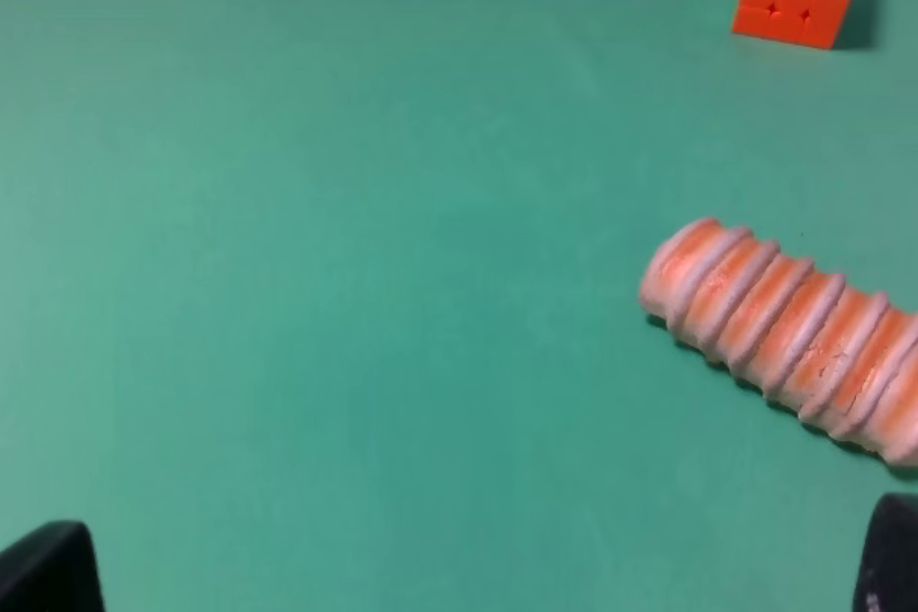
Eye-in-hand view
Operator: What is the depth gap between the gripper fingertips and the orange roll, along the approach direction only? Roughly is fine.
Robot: Roughly 23 cm
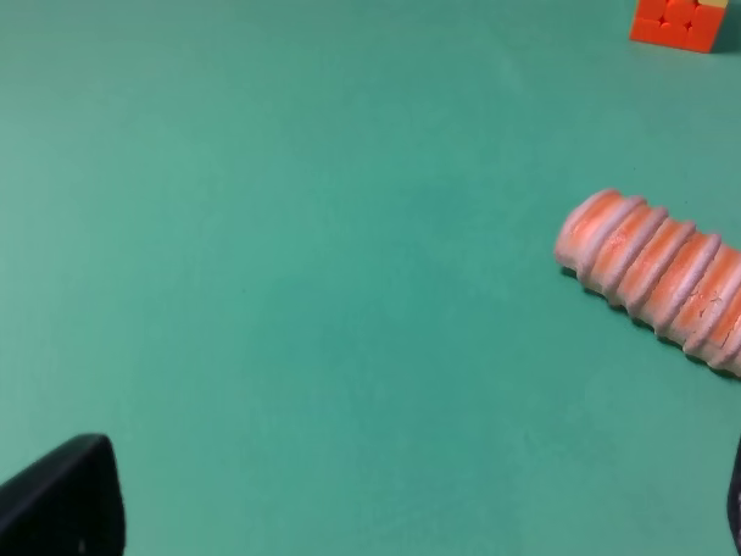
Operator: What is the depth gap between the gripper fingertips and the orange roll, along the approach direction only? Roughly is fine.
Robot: Roughly 23 cm
